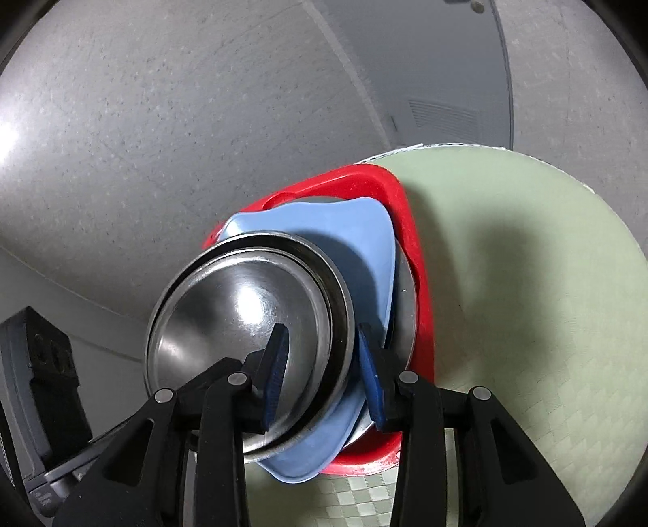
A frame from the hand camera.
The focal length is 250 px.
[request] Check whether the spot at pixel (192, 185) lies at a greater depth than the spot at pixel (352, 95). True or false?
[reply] false
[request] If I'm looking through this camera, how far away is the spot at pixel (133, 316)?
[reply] It's 1.038 meters away.
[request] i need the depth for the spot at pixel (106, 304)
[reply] Its depth is about 0.896 meters.
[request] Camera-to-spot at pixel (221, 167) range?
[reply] About 0.958 meters from the camera.
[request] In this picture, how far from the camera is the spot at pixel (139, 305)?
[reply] It's about 1.019 meters away.
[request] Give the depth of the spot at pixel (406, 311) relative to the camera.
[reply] The spot at pixel (406, 311) sits about 0.128 meters away.
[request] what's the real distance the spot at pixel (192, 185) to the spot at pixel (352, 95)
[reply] The distance is about 0.940 meters.
